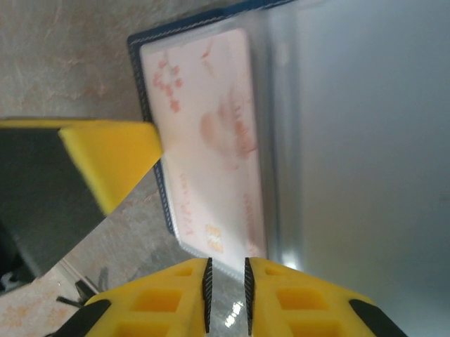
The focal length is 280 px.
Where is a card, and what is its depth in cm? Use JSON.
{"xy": [197, 80], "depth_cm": 9.9}
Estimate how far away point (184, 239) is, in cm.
14.4
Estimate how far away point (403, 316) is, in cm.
8.8
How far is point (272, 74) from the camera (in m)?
0.09
